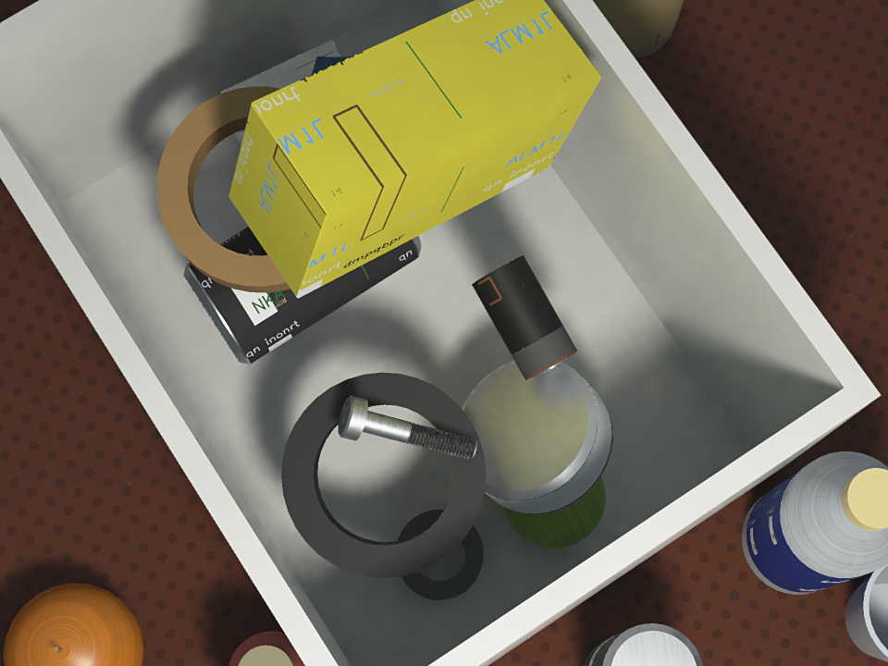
1. what is distance of the battery at [524, 317] to the camera
No need to be exact. Tell me briefly.
Around 888 mm.
2. What's the distance from my viewpoint to the can at [539, 437]? No need to be exact. Tell me briefly.
905 mm.
3. is pixel [299, 516] closer than 600 mm to the camera
Yes or no?
No
